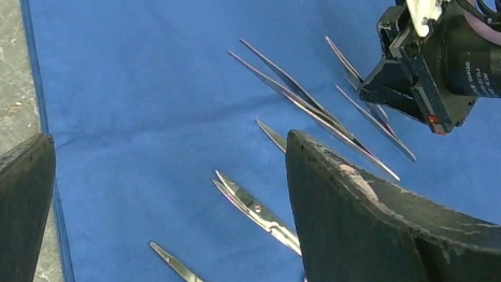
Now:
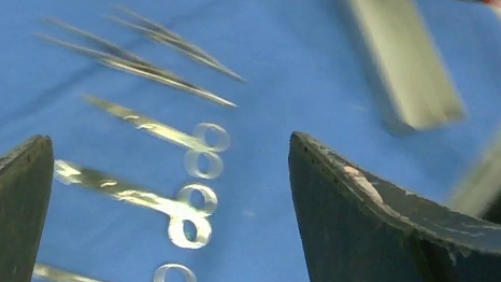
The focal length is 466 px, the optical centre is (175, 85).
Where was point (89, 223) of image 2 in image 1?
[230, 240]
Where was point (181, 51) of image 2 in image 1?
[360, 109]
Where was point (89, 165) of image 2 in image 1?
[246, 188]
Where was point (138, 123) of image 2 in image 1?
hidden
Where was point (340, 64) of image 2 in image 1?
out of view
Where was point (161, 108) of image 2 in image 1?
hidden
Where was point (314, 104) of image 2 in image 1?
[490, 210]
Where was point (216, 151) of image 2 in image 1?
hidden
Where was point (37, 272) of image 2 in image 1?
[172, 265]
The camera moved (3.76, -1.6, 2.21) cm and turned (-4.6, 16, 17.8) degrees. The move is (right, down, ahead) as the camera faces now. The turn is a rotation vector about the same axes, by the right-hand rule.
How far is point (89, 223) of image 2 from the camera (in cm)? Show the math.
In image 1: (230, 240)
Lens distortion: small
Without the rotation = (230, 240) rotated by (4.6, -16, -17.8) degrees = (139, 195)
Shift in x = 139 - 89 = 50 px
Pixels from centre = 139 - 175 = -36 px
Depth = (focal length * move right - pixels from centre * move ahead) / shift = (466 * 3.76 - (-36) * 2.21) / 50 = (1752.16 - (-79.56)) / 50 = 1831.72 / 50 = 36.6 cm
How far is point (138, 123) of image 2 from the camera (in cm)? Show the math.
In image 1: hidden, so can't triangulate
Estimated depth ≈ 40.5 cm
